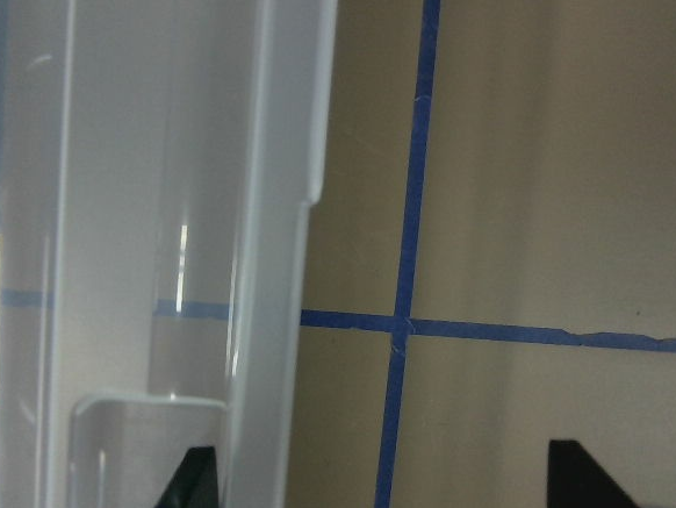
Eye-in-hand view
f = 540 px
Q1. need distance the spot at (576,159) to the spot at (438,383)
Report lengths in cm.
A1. I'd say 16.0 centimetres.

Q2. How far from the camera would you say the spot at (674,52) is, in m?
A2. 0.319 metres, roughly.

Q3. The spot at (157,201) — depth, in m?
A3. Its depth is about 0.313 metres.

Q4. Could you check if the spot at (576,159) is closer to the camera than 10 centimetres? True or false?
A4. false

